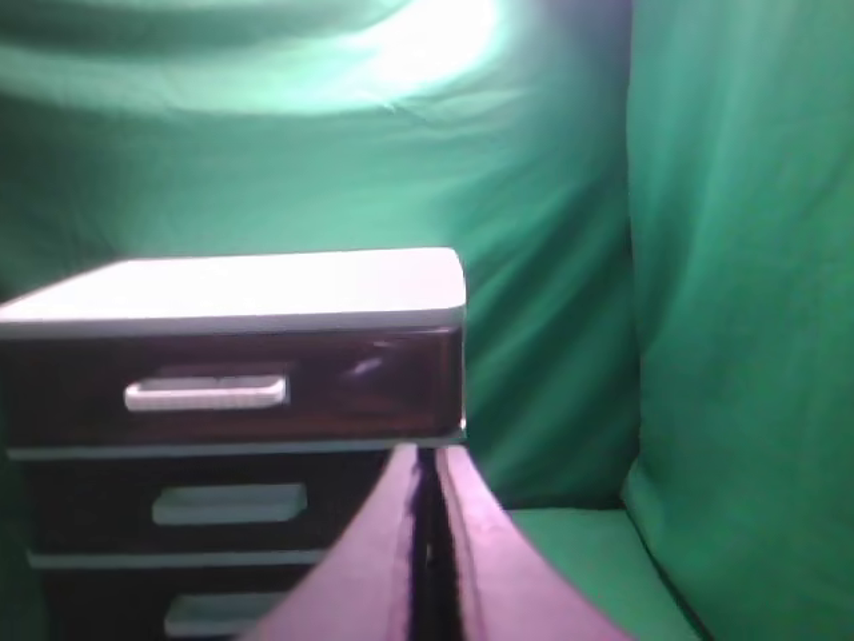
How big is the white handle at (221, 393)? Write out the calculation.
Actual size ≈ 11.3 cm
Edge pixels: (124, 396), (287, 391)
Size in pixels = √((287 - 124)² + (396 - 391)²) = 163 px
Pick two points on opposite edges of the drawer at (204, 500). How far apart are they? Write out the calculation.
Actual size ≈ 7.1 cm
Edge pixels: (204, 457), (206, 550)
Size in pixels = √((206 - 204)² + (550 - 457)²) = 93 px
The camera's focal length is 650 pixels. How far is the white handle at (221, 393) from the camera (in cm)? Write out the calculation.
Distance = focal length × actual size / size in pixels = 650 × 11.3 / 163 = 45.1 cm
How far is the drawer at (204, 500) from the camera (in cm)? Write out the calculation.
Distance = focal length × actual size / size in pixels = 650 × 7.1 / 93 = 49.6 cm
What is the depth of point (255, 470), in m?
0.463
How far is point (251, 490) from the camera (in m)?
0.463
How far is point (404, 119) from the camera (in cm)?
61.3
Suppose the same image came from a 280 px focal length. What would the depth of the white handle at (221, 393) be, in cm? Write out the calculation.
Distance = focal length × actual size / size in pixels = 280 × 11.3 / 163 = 19.4 cm
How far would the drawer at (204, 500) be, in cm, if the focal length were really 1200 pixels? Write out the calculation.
Distance = focal length × actual size / size in pixels = 1200 × 7.1 / 93 = 91.6 cm
